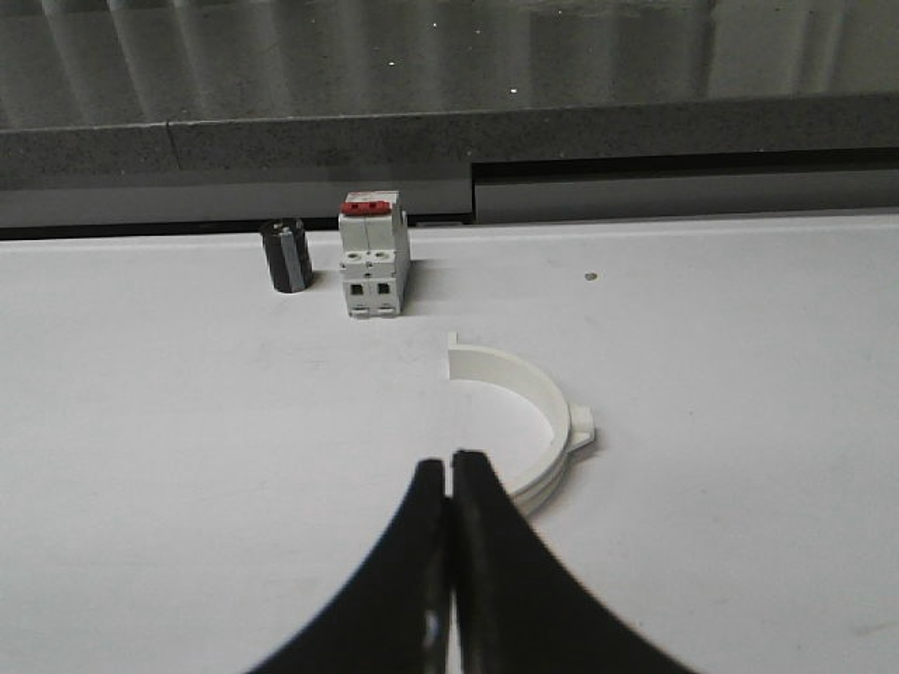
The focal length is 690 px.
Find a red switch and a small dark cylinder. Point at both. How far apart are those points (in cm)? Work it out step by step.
Red switch: pixel (351, 207), depth ≈ 43.9 cm
Small dark cylinder: pixel (285, 246), depth ≈ 47.4 cm
Gap across the image ≈ 5.4 cm
Depth gap = 47.4 - 43.9 = 3.5 cm
Straight-line distance = sqrt(gap across the image^2 + depth gap^2) = sqrt(5.4^2 + 3.5^2) = 6.4 cm
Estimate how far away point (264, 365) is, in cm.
42.1
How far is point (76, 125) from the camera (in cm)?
53.6
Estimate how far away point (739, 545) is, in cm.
29.0
